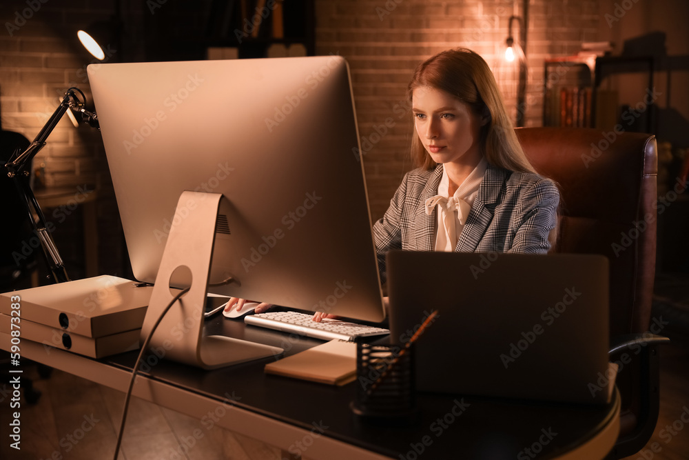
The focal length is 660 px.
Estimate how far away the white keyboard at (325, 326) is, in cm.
124.4
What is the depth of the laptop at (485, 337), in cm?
87.5
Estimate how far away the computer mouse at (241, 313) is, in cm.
135.4
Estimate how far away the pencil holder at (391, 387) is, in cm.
83.5
